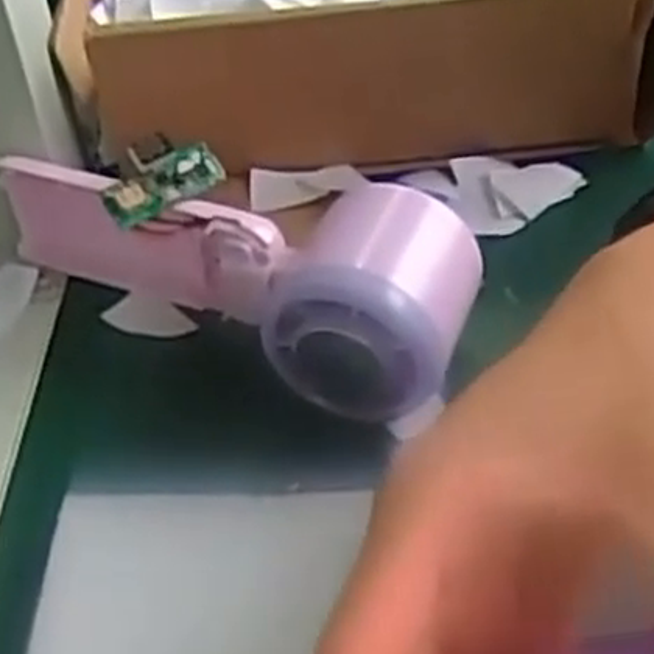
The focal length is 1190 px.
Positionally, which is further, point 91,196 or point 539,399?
point 91,196

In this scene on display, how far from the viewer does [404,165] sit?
0.456 metres

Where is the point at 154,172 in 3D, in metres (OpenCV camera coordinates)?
(-0.053, -0.048, 0.376)

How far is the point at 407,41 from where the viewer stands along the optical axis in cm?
41.4

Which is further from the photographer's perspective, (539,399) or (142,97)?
(142,97)

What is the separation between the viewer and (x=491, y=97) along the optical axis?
1.434 ft

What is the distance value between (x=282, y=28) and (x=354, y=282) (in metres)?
0.115

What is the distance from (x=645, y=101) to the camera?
0.448 metres

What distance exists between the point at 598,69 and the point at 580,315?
198 mm

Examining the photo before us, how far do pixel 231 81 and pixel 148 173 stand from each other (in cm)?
6.5

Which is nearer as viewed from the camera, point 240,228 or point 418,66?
point 240,228

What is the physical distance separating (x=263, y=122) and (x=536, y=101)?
101 millimetres

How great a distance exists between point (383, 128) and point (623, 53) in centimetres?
9.3

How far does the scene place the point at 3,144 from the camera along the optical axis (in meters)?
0.418

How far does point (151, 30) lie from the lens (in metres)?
0.407

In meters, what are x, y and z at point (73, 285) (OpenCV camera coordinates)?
(-0.087, -0.014, 0.422)

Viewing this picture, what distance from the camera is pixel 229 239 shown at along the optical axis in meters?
0.373

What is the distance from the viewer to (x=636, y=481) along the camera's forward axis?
0.739 ft

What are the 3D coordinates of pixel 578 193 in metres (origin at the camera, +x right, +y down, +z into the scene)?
(0.094, -0.050, 0.440)

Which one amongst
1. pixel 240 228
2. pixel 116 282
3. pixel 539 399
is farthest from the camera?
pixel 116 282

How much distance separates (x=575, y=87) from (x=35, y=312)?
21.0 centimetres

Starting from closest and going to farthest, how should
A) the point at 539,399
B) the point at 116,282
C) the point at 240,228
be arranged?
1. the point at 539,399
2. the point at 240,228
3. the point at 116,282

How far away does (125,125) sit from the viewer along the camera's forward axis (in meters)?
0.438
